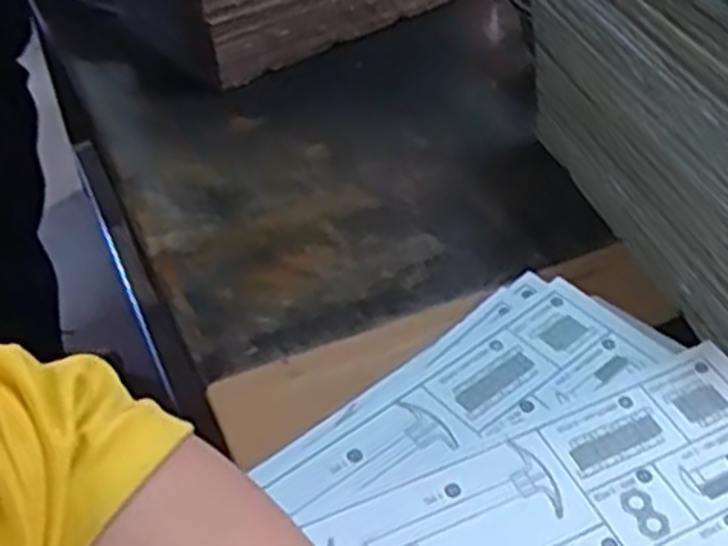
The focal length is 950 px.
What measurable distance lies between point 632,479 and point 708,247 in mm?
211

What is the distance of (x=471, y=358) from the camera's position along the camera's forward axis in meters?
0.672

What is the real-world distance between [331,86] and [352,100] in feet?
0.152

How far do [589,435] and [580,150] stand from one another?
14.93 inches

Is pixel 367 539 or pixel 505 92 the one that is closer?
pixel 367 539

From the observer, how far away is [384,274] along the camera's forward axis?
83.9 centimetres

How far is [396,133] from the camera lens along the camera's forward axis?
101.7cm

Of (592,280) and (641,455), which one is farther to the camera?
(592,280)

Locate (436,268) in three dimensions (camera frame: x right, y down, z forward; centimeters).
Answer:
(6.5, -0.4, 83.9)

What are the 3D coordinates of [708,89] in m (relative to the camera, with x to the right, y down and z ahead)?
(0.236, -0.126, 0.624)

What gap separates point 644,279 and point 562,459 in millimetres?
309

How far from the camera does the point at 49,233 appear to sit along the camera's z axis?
2.107 metres

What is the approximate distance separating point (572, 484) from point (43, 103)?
1518 millimetres

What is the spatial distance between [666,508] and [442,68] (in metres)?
0.695

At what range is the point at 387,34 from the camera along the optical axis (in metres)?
1.219

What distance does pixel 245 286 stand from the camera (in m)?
0.824

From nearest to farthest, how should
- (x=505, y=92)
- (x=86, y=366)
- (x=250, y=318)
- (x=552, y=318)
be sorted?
(x=86, y=366) → (x=552, y=318) → (x=250, y=318) → (x=505, y=92)

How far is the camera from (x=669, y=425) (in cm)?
60.6

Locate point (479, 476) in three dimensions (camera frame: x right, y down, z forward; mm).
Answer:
(72, 125, 588)

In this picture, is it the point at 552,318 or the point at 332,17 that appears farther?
the point at 332,17

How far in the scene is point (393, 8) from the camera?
3.990 feet

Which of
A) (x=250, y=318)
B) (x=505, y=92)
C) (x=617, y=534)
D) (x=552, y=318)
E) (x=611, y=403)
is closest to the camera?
(x=617, y=534)

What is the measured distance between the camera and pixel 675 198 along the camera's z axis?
734 millimetres
